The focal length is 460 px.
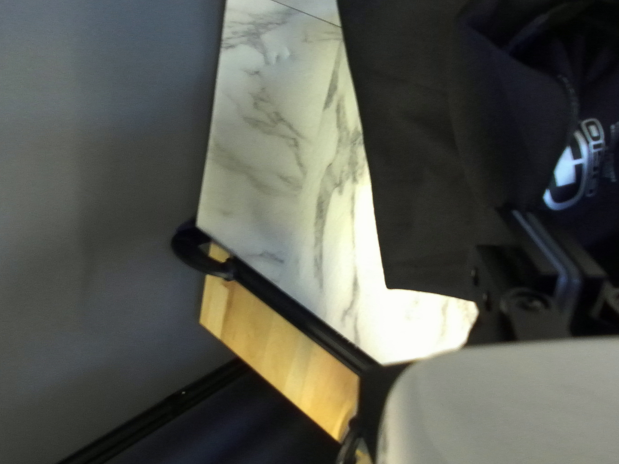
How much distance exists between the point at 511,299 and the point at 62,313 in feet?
1.942

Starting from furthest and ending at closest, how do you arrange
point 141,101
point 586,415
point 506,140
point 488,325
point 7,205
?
point 141,101 → point 7,205 → point 506,140 → point 488,325 → point 586,415

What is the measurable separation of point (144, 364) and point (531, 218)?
2.371 ft

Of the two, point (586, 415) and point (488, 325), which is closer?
point (586, 415)

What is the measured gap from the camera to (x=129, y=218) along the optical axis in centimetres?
58.1

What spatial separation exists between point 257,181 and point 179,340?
1.197ft

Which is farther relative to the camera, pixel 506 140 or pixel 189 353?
pixel 189 353

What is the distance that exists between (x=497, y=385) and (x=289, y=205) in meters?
0.472

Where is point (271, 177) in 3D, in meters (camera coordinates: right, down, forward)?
(-0.044, -0.063, 0.542)

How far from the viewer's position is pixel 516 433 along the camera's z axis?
62mm

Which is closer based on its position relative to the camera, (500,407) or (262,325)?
(500,407)

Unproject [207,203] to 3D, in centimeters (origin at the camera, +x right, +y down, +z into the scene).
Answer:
(-13.6, -3.8, 62.7)

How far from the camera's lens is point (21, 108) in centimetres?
42.8

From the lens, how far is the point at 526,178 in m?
0.149

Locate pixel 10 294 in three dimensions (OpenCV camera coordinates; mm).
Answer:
(-324, 68, 513)

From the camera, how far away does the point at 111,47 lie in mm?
462

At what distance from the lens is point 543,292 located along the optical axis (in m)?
0.112

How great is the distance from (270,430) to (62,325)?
0.440 m

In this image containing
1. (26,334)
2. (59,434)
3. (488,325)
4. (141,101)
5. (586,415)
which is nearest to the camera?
(586,415)

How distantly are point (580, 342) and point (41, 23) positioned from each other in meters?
0.474

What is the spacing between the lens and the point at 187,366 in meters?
0.842

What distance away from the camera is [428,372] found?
73 mm

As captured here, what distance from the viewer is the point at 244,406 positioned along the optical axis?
2.918 ft
